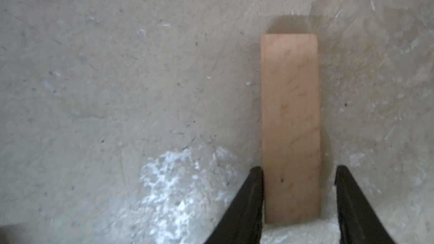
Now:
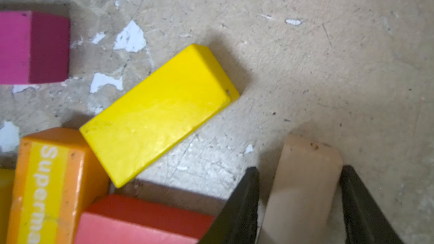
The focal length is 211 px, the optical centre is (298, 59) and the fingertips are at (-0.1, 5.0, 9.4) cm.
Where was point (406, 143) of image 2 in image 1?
[120, 193]
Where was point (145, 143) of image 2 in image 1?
out of view
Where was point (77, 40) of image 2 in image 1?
out of view
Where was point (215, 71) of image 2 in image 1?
out of view
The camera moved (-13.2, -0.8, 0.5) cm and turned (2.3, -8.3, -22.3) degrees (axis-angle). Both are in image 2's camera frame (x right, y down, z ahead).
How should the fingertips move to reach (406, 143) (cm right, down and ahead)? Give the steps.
In image 1: (120, 193)
Lens distortion: small
With the camera's turn undone = (120, 193) rotated by (-2.3, 8.3, 22.3) degrees = (130, 123)
Disparity in x = 130 - 406 = -276 px
Pixels from centre = 130 - 298 = -168 px
Depth = (focal length × move right - pixels from centre × move ahead) / disparity = (211 × (-13.2) - (-168) × 0.5) / (-276) = (-2785.2 - (-84)) / (-276) = -2701.2 / (-276) = 9.8 cm
Right of the camera ≈ 5.0 cm
Down from the camera ≈ 3.6 cm
Offset = (right, down, depth) - fingertips = (5.0, 3.6, 9.8) - (-0.1, 5.0, 9.4) = (5.1, -1.4, 0.4) cm
Between the fingers? no
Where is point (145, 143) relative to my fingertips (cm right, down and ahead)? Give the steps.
In image 1: out of view, so can't triangulate
Depth ≈ 8.5 cm
Right of the camera ≈ -6.2 cm
Down from the camera ≈ 3.2 cm
Offset = (right, down, depth) - fingertips = (-6.2, 3.2, 8.5) - (-0.1, 5.0, 9.4) = (-6.1, -1.8, -0.9) cm
Between the fingers? no
